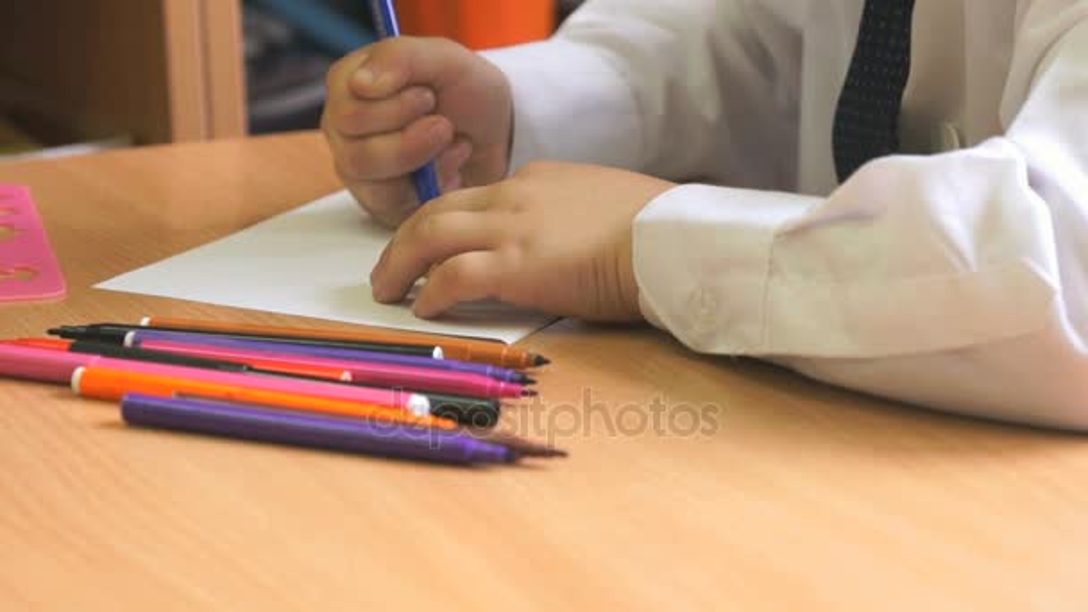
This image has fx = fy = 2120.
Prompt: How far away from the viewer does the orange marker at (373, 335) sit, in millimeters? Leave out the unit.
Response: 718

Prompt: What would the purple marker at (326, 351) measure tip to tip, in millimeters? Leave out the unit.
Response: 132

Prompt: How wide is the shirt cuff at (711, 263) from the gripper's point of view, in millimeters? Leave out the unit.
Response: 47

